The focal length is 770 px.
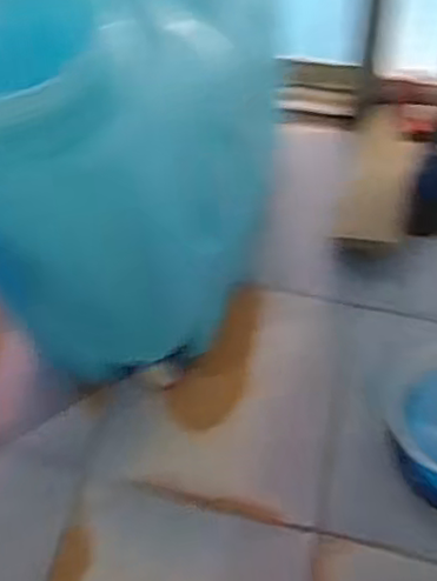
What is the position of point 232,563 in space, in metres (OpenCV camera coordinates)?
(0.013, 0.221, 0.680)

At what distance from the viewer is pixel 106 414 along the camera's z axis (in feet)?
2.409

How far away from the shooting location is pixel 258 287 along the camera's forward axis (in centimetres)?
74.6

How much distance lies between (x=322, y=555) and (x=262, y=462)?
8.7 centimetres

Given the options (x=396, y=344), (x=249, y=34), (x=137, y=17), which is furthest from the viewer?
(x=396, y=344)

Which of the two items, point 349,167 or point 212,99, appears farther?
point 349,167

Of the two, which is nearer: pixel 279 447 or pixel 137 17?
pixel 137 17

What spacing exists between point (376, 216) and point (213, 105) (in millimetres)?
305

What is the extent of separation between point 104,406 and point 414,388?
0.282 metres

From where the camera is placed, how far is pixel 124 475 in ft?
2.322

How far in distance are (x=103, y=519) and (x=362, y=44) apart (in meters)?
0.512

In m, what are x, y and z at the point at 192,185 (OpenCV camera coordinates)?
(-0.017, -0.070, 0.493)

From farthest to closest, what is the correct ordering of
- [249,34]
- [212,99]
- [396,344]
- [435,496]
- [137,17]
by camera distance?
[396,344]
[435,496]
[249,34]
[212,99]
[137,17]

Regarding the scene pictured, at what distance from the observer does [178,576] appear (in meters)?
0.681

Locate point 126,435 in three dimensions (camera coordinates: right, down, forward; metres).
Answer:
(-0.082, 0.126, 0.722)

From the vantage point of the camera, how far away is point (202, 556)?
26.99 inches

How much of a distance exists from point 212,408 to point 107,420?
3.82 inches

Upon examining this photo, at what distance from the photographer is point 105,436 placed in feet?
2.390

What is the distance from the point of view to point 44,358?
69.8cm

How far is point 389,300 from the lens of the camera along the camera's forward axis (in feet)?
2.607

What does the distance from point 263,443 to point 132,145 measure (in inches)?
14.57

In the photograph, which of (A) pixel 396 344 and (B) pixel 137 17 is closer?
(B) pixel 137 17

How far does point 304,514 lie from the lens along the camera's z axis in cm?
68.1
